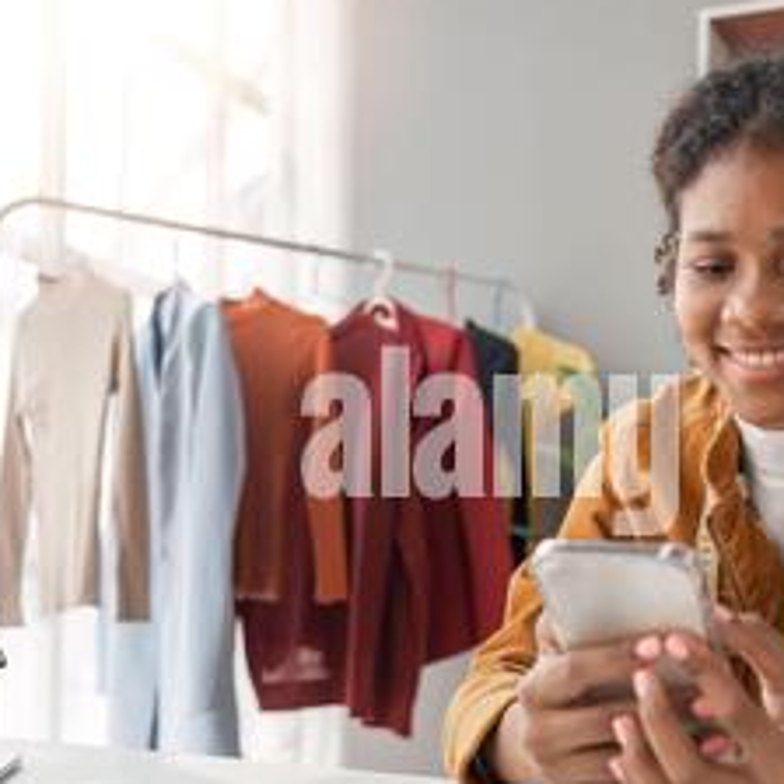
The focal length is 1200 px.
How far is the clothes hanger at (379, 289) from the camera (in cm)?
228.3
